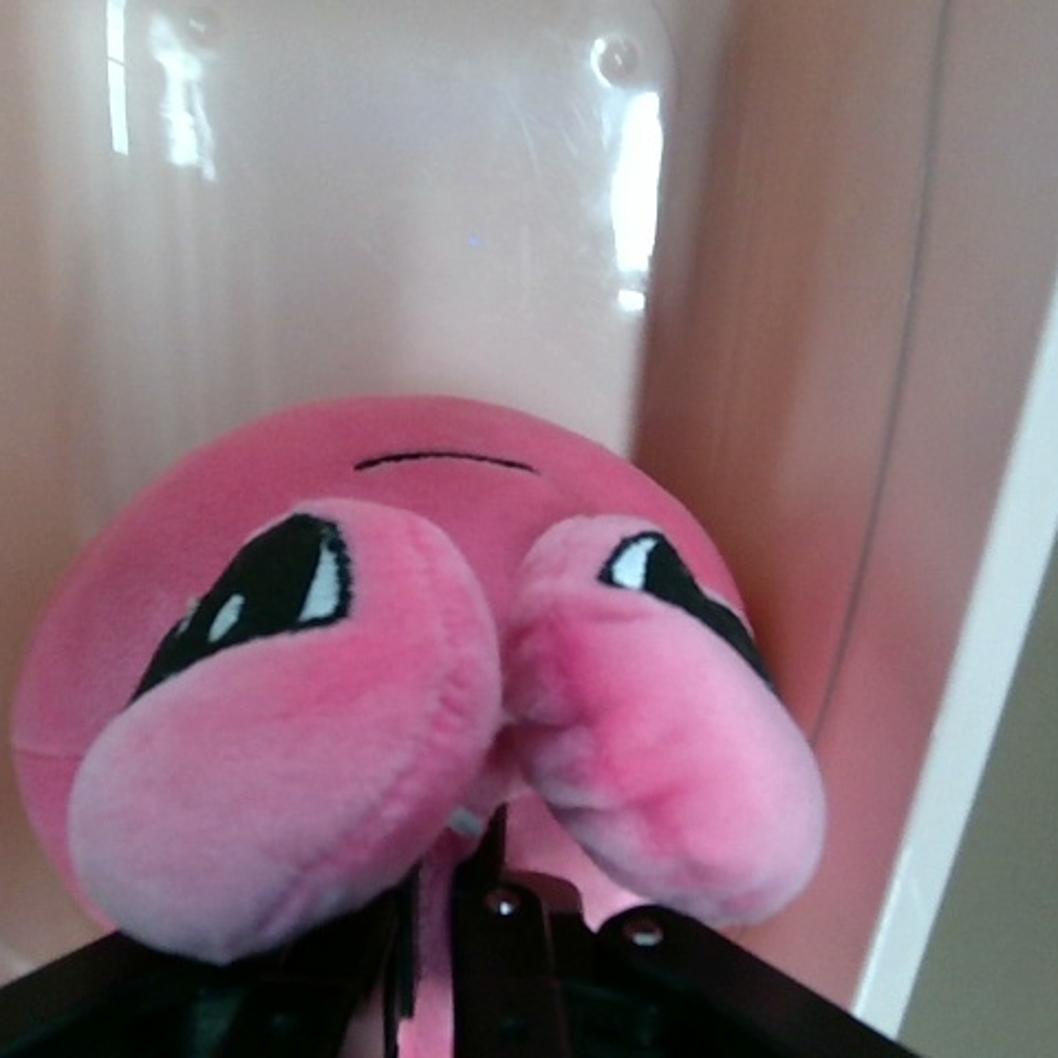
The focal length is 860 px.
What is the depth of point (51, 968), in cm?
10.3
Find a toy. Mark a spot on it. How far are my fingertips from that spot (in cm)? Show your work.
Where the fingertips would meet: pixel (454, 843), depth ≈ 16.4 cm
Toy: pixel (384, 618), depth ≈ 10.5 cm
Forward = object depth - fingertip depth = 10.5 - 16.4 = -5.9 cm
Right of the fingertips ≈ -0.5 cm
Down from the fingertips ≈ -4.9 cm
Distance = √(forward² + right² + down²) = √((-5.9)² + (-0.5)² + (-4.9)²) = 7.7 cm
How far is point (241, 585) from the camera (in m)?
0.113
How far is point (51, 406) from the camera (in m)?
0.248
